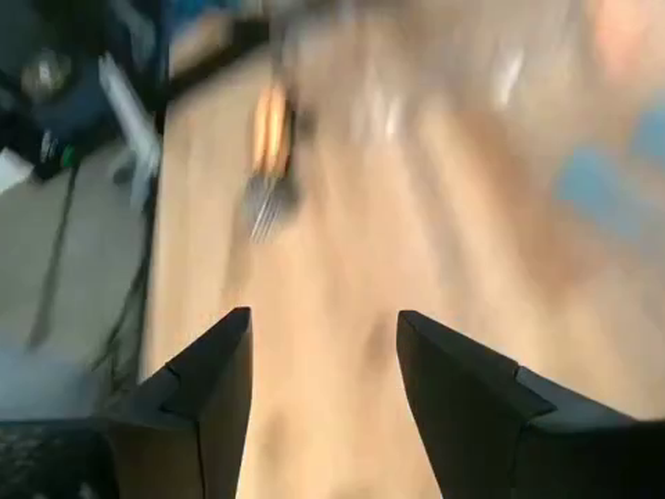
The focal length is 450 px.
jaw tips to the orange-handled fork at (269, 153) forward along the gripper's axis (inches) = 16
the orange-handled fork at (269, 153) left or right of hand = left
